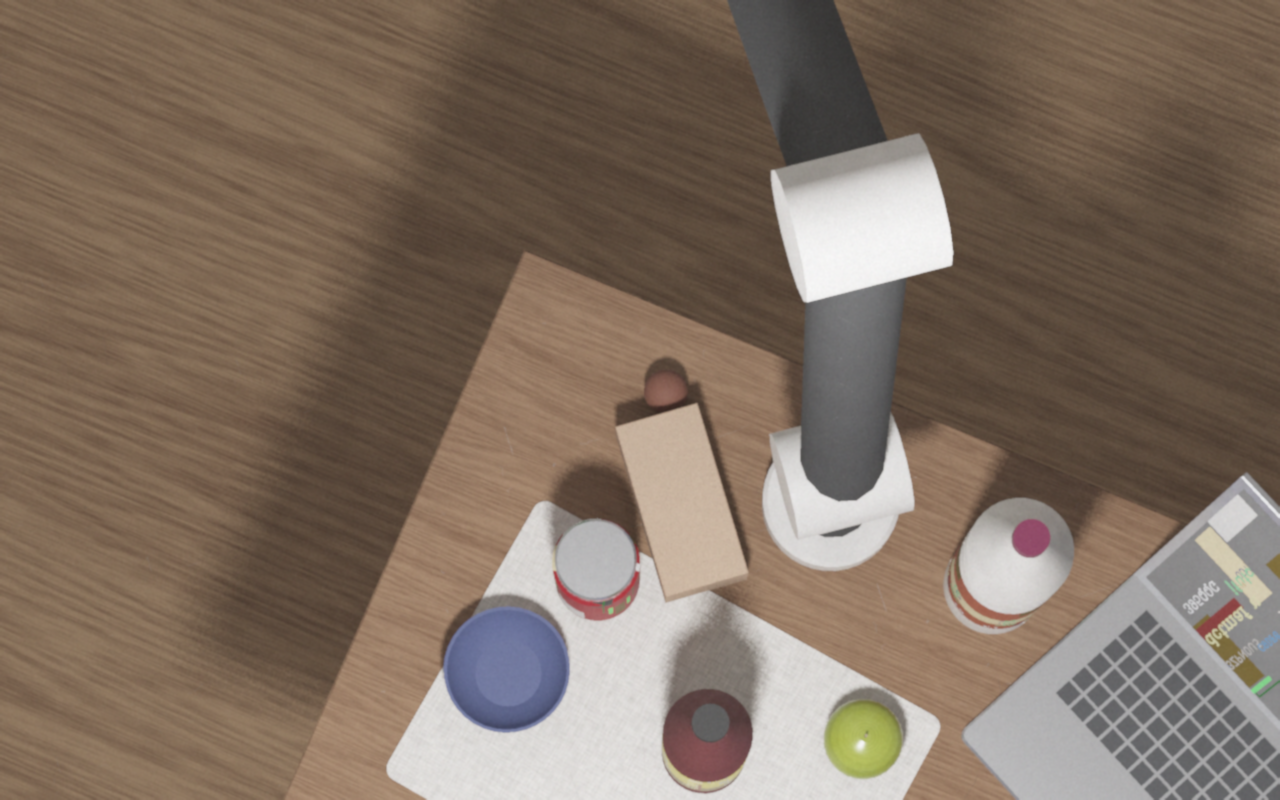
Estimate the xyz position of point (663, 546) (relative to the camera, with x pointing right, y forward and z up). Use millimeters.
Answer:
(21, 2969, -130)

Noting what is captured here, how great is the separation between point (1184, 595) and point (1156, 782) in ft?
0.55

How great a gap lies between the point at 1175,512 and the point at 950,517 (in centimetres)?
85.8

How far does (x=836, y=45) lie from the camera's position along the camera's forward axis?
233.1 cm

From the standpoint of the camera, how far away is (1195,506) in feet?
12.53

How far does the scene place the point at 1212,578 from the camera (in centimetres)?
293.3

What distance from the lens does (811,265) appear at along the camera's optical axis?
2233 millimetres

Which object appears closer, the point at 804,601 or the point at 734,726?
the point at 734,726

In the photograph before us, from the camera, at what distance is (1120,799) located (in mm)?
2967

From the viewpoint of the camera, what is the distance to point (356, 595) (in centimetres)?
380.0

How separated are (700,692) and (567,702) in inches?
8.88

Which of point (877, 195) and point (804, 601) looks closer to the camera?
point (877, 195)

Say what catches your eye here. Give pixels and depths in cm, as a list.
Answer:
- jar [596, 569]: 287.8 cm
- ball [665, 391]: 300.5 cm

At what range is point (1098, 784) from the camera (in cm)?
297.0

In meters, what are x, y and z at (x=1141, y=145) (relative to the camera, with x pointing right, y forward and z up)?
(0.582, 3.894, 0.295)

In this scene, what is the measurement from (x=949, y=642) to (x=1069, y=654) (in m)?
0.11

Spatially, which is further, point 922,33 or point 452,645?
point 922,33

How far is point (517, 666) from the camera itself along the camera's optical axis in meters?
3.00
